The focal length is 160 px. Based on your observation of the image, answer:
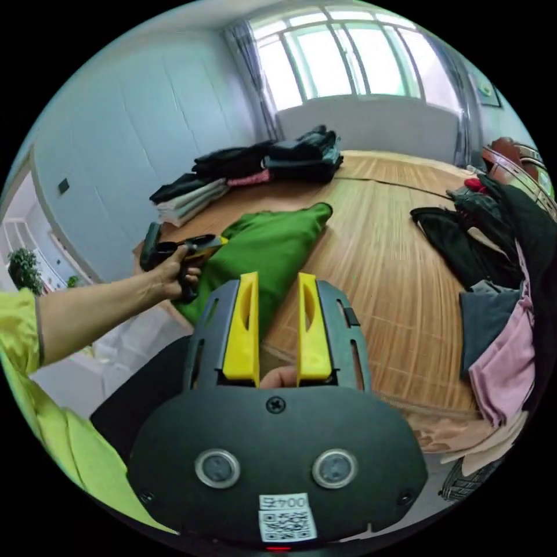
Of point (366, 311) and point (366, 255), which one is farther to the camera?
point (366, 255)

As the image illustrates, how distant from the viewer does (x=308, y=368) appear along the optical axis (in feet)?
0.203

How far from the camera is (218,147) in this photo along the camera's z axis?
1517mm

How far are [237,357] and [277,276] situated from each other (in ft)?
0.732

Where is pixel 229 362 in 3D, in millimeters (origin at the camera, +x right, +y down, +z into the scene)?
(-22, 34, 63)

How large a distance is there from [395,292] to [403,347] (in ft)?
0.331

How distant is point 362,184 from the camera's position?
1.846ft

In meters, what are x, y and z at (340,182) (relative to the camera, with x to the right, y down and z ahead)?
(0.266, -0.445, 0.615)

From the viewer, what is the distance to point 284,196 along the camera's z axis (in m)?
0.625

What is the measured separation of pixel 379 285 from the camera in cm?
26.5

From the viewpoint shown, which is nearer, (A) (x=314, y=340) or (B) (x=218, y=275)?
(A) (x=314, y=340)

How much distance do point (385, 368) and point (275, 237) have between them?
30.4 centimetres

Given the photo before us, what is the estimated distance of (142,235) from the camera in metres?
1.208

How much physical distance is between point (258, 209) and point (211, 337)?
62.4 cm

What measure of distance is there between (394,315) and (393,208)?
1.288 ft

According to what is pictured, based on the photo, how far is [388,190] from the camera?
493mm

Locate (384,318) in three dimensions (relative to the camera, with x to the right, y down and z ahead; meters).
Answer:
(0.166, 0.058, 0.225)

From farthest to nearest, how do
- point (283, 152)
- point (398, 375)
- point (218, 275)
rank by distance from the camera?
point (283, 152), point (218, 275), point (398, 375)

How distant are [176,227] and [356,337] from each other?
1003 millimetres

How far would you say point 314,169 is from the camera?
2.012ft

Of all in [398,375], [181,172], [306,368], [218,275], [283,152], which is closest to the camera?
[306,368]

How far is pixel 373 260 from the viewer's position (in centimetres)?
30.6

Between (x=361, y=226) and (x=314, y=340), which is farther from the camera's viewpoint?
(x=361, y=226)
